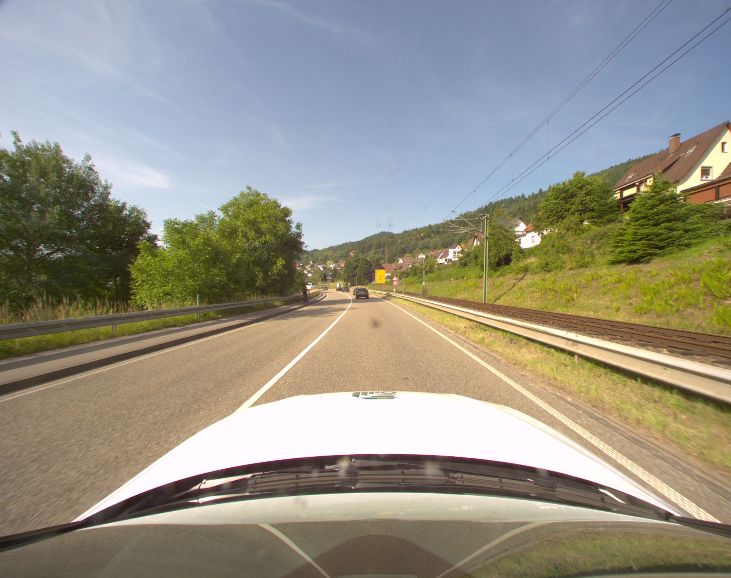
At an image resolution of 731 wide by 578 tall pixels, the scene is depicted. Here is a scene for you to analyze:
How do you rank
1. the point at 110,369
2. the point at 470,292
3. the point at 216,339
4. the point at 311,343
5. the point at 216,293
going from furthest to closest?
the point at 470,292 > the point at 216,293 > the point at 216,339 > the point at 311,343 > the point at 110,369

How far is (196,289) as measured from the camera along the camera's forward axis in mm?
14117

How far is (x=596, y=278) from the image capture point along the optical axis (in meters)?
17.0

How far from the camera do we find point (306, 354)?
6.18m

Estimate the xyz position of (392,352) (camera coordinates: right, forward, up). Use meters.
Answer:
(0.49, 6.16, -1.45)

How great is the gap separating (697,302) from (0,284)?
36.5 metres

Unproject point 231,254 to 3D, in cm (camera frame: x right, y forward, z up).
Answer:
(-780, 1527, 181)

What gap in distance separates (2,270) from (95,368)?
23.4 m

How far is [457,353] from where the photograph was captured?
6.00 m

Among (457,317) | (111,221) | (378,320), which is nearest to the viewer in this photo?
(457,317)

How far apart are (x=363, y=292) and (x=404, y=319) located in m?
23.9

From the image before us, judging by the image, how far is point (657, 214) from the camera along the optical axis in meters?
15.0

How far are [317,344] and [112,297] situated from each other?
98.1ft

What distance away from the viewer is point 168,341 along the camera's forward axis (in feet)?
26.0

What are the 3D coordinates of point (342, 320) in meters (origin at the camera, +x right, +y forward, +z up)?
(-1.27, 12.46, -1.48)

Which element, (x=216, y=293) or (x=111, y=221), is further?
(x=111, y=221)

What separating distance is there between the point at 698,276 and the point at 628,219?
6234 mm

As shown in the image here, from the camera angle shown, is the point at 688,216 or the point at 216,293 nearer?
the point at 216,293

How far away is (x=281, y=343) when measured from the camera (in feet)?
24.4

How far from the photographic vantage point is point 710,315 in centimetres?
938

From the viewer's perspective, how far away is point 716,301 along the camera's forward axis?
9681 millimetres

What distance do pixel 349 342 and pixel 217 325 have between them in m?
6.48

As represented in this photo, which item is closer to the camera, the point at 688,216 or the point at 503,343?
the point at 503,343
